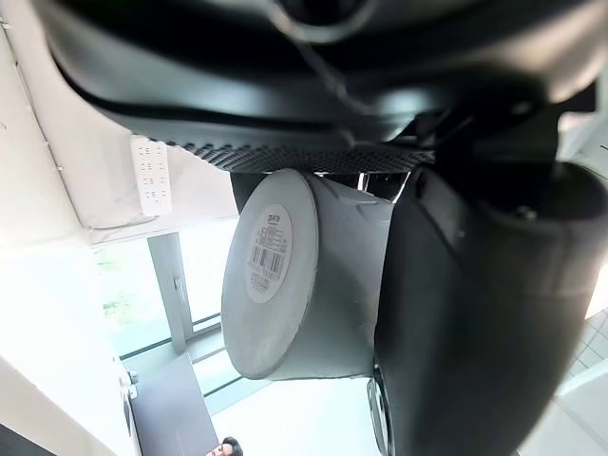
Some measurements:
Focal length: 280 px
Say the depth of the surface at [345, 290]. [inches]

2.8 inches

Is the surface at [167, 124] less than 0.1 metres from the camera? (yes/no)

Yes

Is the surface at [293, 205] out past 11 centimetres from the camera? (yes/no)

No

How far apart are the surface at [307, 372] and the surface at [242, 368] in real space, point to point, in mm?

23 millimetres

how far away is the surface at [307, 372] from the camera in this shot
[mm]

74 millimetres

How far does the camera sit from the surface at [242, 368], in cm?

8.5 centimetres

